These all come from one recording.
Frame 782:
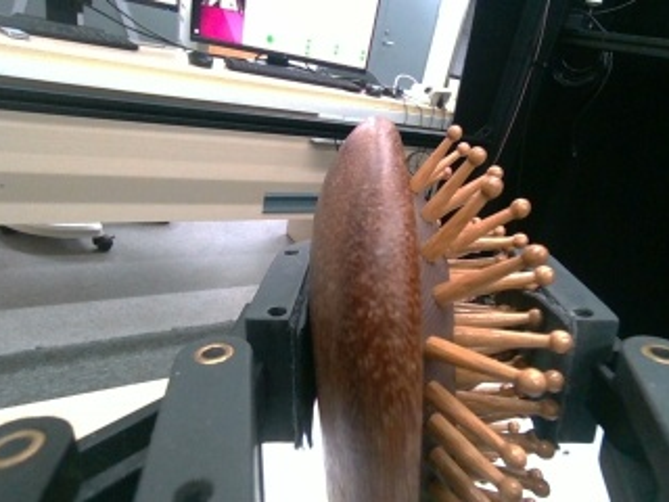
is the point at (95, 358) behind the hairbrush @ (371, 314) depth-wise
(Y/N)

Y.

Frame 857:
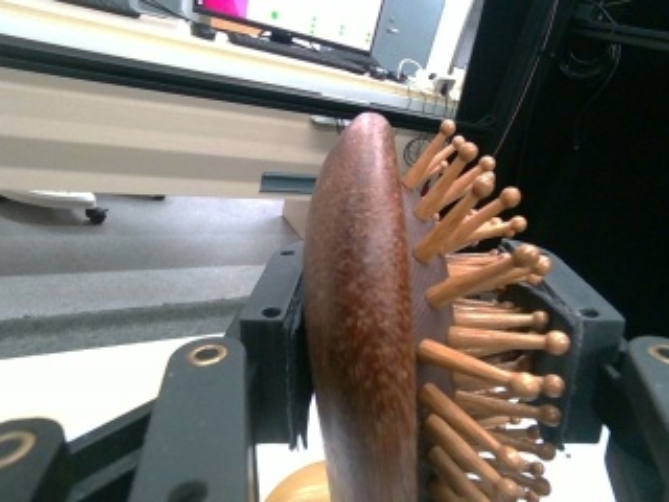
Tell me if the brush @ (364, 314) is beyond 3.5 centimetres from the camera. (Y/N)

Y.

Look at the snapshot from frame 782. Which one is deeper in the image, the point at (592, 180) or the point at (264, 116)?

The point at (592, 180).

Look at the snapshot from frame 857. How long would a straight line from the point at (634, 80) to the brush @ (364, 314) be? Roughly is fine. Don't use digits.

One hundred thirty-seven centimetres.

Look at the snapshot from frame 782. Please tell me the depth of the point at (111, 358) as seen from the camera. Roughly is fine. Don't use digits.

One hundred twenty-six centimetres.

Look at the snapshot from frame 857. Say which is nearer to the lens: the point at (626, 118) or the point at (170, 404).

The point at (170, 404).

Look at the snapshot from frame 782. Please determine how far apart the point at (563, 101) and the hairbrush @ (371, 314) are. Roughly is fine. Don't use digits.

One hundred forty-one centimetres.

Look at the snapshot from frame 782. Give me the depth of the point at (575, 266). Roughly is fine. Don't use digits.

One hundred thirty-one centimetres.

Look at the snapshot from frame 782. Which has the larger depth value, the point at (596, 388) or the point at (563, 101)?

The point at (563, 101).

